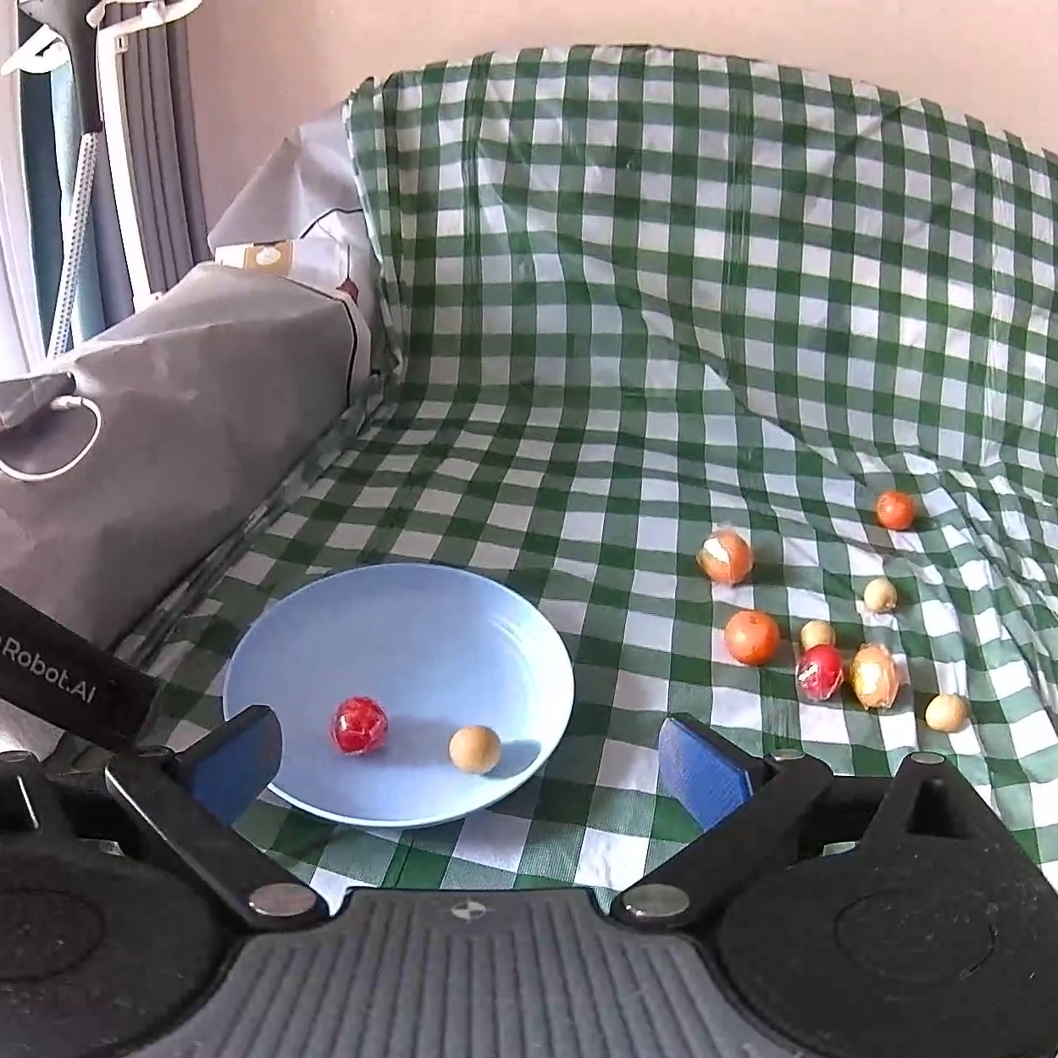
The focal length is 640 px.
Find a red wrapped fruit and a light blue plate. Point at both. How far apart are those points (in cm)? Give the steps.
Red wrapped fruit: at (358, 723), depth ~ 31.8 cm
Light blue plate: at (410, 644), depth ~ 39.2 cm
Difference across the image ~ 3.9 cm
Depth difference = 39.2 - 31.8 = 7.4 cm
Straight-line distance = sqrt(difference across the image**2 + depth difference**2) = sqrt(3.9**2 + 7.4**2) = 8.4 cm
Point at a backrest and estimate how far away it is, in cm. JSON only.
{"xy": [733, 213], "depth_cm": 55.0}
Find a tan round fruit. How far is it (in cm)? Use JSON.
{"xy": [476, 748], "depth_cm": 30.9}
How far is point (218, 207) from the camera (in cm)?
91.9
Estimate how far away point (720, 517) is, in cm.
49.5
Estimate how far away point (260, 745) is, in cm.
11.8
